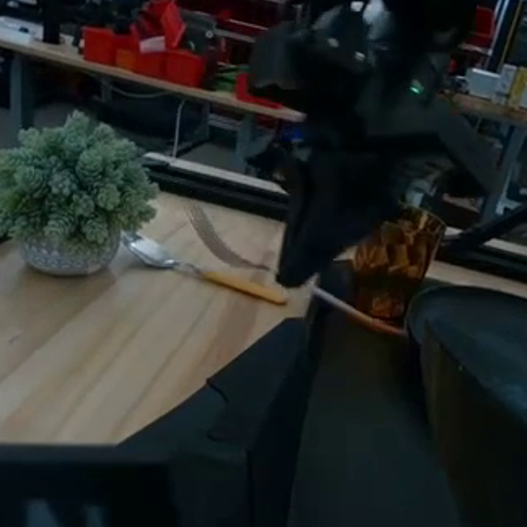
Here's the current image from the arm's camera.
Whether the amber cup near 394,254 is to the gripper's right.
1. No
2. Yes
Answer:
2.
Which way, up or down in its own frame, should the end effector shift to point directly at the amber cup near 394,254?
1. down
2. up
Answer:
1.
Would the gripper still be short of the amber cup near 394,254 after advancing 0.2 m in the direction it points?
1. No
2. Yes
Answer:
2.
